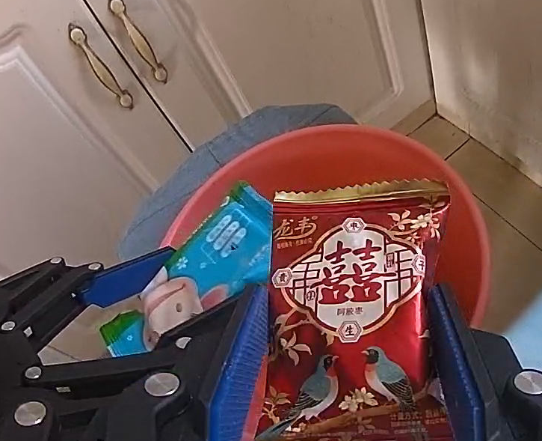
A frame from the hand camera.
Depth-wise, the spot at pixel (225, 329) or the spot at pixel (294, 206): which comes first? The spot at pixel (225, 329) is closest.
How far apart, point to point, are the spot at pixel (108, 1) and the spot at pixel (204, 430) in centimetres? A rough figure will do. Straight line: 47 cm.
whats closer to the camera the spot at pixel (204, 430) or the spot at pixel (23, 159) The spot at pixel (204, 430) sits closer.
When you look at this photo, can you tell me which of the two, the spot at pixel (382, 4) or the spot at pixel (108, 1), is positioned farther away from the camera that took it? The spot at pixel (382, 4) is the farther one.
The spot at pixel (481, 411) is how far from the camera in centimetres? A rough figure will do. Close to 7 cm.
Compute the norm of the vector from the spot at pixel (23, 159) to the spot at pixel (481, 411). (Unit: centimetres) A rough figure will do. Looks like 55 cm.
